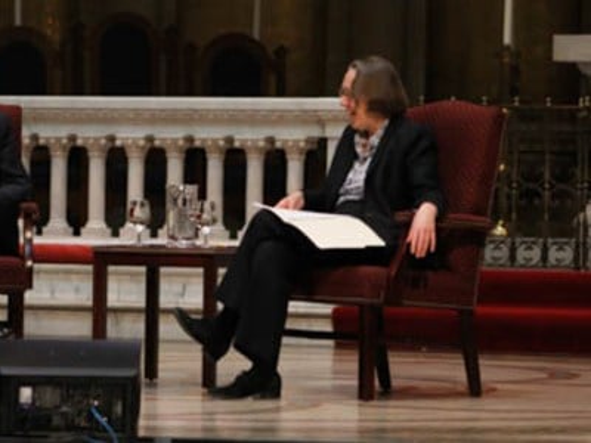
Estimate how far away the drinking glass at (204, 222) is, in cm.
1268.9
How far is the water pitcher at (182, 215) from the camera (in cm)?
1271.4
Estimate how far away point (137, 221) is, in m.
12.83
